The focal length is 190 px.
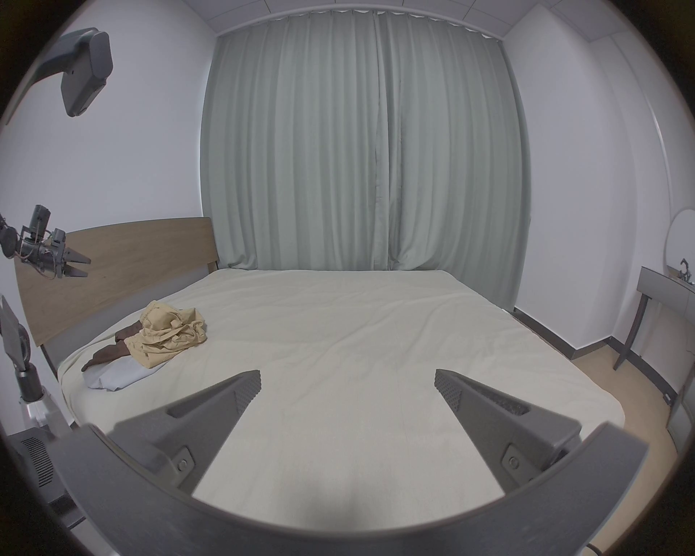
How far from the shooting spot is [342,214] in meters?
1.380

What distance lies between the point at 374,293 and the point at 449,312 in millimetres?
392

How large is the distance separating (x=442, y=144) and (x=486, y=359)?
1.436 meters

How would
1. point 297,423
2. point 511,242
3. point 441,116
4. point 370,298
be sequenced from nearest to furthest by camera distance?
point 297,423 < point 370,298 < point 441,116 < point 511,242

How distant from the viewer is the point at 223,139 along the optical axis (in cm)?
115.9

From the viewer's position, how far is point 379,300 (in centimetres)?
90.3

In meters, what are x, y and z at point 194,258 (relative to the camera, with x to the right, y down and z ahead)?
(-1.183, -0.154, 1.212)

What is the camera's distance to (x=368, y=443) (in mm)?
277

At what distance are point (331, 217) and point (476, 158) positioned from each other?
125.4 centimetres

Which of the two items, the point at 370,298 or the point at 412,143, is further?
the point at 412,143

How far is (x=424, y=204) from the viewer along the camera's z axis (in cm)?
128.4

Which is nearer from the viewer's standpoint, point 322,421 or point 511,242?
point 322,421

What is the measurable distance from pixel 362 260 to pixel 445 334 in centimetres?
99.1

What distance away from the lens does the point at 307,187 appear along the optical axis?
4.299 ft

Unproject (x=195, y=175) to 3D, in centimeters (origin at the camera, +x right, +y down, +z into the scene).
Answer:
(-129.3, -87.4, 120.2)

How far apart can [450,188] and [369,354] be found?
1.357 metres

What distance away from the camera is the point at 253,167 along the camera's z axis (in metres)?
1.253

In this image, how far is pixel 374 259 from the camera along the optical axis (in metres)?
1.466

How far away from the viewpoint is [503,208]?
3.940 feet

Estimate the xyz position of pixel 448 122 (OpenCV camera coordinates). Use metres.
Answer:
(0.770, -1.181, 1.053)

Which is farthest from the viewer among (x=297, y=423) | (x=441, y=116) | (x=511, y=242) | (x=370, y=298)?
(x=511, y=242)

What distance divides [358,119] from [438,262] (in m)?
1.281

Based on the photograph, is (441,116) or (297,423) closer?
(297,423)
